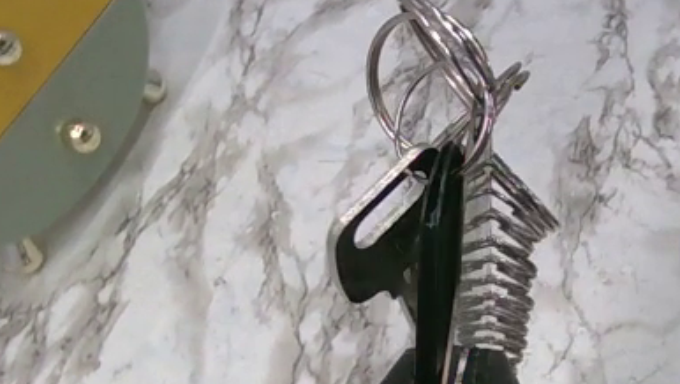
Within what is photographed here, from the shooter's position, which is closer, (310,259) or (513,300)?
(513,300)

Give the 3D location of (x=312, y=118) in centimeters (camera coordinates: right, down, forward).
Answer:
(-1.7, -5.1, 56.6)

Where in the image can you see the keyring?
[421, 60]

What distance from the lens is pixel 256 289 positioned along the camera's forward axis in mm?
497

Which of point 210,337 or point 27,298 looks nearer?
point 210,337

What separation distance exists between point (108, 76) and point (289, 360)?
9.03 inches

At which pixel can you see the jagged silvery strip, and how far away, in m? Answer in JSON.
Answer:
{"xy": [495, 254], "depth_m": 0.147}

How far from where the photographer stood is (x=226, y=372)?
0.470 meters

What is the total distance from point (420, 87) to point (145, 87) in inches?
8.09

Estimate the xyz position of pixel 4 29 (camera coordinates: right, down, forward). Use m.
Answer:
(-0.183, -0.089, 0.481)

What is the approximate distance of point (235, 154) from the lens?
1.862ft

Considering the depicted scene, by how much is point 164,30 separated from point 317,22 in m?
0.129

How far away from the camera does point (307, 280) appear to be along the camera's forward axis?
0.489 m

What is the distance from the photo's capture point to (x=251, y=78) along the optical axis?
0.606 meters

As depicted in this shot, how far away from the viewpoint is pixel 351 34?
60.3 cm

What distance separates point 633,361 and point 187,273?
11.36 inches

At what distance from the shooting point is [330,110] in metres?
0.565

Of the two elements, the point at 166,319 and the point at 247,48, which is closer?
the point at 166,319

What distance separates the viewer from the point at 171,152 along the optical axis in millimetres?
586
